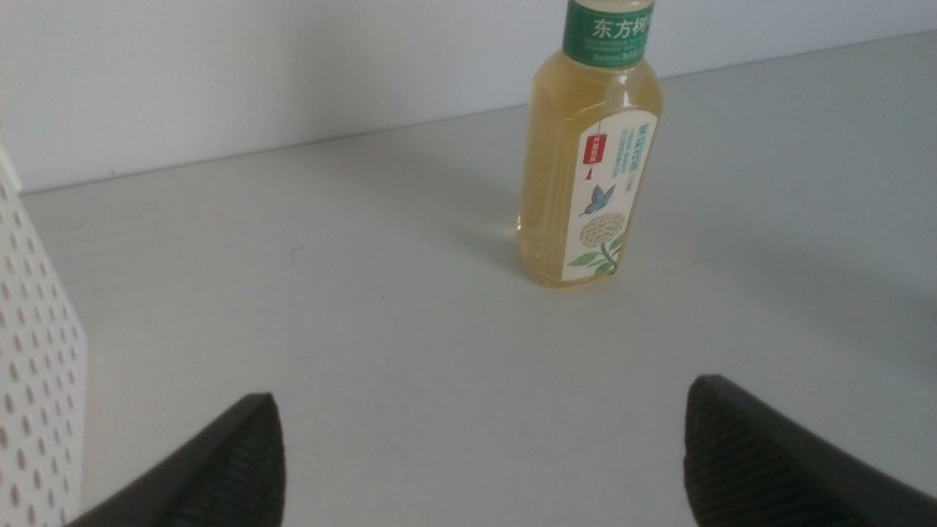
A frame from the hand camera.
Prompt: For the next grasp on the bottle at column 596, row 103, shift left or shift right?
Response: right

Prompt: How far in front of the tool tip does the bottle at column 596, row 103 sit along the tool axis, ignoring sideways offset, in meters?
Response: That'd be 0.232 m.

